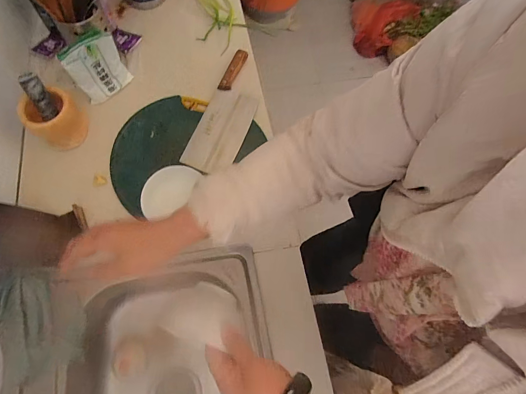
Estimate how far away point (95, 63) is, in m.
0.666
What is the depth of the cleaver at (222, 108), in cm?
69.5
